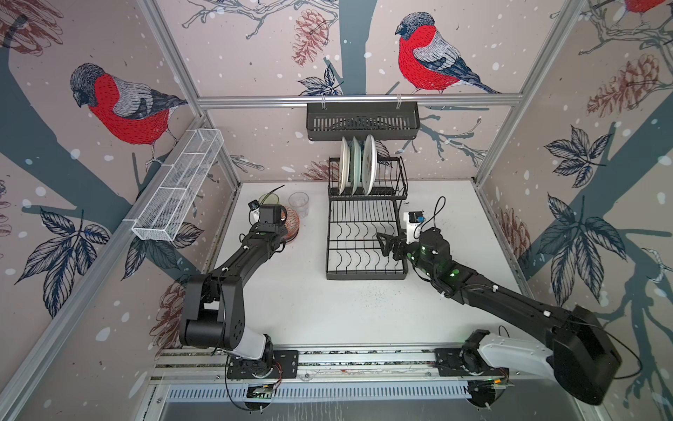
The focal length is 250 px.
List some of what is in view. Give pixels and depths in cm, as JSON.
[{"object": "pale green plate", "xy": [355, 156], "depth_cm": 78.0}, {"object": "horizontal aluminium frame bar", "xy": [203, 101], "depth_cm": 94.4}]
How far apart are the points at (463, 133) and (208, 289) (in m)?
1.079
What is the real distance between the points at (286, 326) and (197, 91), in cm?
87.6
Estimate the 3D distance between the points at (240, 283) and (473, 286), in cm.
48.6
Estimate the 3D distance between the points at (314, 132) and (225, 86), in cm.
36.2
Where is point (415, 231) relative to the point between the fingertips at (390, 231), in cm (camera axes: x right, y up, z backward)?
4.4, 1.4, 13.2
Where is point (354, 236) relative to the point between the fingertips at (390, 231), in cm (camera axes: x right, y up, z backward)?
-10.7, -4.1, -19.1
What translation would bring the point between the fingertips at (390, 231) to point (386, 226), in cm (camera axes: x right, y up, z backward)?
2.2, -0.4, -22.2
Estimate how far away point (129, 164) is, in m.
0.689
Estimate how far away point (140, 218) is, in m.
0.653
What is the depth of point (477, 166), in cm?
122.5
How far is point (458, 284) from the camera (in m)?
0.583
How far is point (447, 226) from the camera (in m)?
1.068
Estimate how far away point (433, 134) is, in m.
1.098
